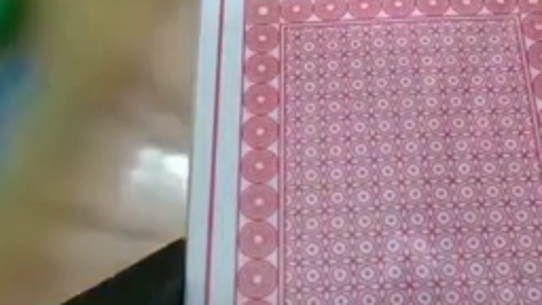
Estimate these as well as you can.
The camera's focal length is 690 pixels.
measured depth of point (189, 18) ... 331 millimeters
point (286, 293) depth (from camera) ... 93 millimeters
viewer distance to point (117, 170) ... 312 millimeters
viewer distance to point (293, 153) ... 102 millimeters
